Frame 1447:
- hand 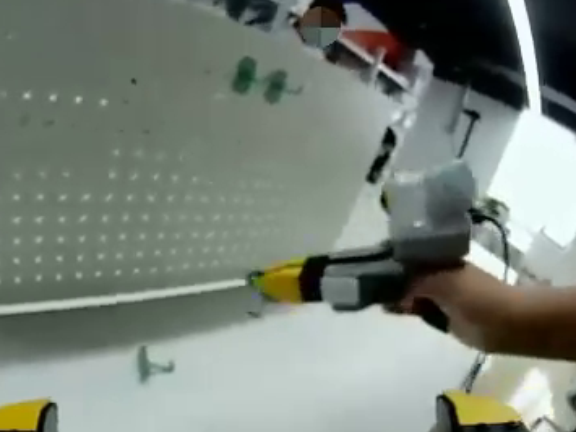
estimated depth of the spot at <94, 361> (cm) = 30.9
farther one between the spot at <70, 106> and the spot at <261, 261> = spot at <261, 261>
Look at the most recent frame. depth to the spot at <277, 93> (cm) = 42.8
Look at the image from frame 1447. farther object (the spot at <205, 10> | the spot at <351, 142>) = spot at <351, 142>
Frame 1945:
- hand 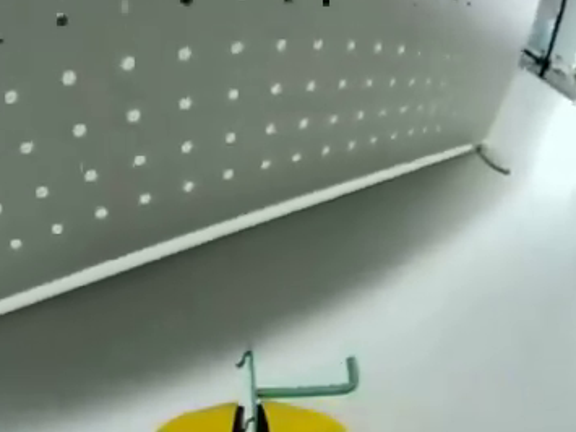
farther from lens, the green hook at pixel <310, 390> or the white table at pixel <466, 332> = white table
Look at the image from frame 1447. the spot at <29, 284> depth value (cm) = 31.0
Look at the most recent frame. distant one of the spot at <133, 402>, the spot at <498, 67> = spot at <498, 67>
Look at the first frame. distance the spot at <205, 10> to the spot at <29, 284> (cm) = 36.3
